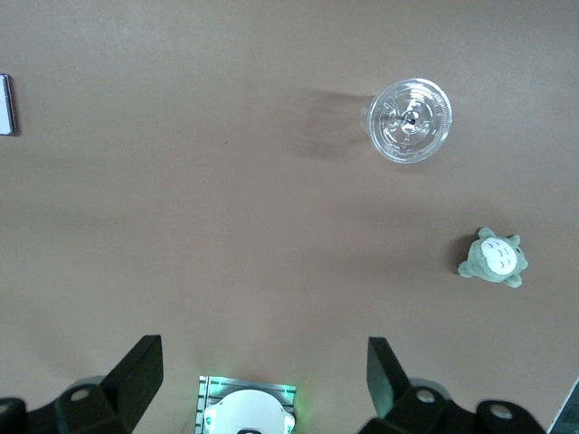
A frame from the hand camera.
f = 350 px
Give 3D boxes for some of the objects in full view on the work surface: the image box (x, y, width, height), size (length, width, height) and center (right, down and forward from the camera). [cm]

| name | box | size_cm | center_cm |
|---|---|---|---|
| green plush toy | [458, 228, 70, 60] | [8.7, 8.3, 7.5] | [34.6, 7.0, 58.6] |

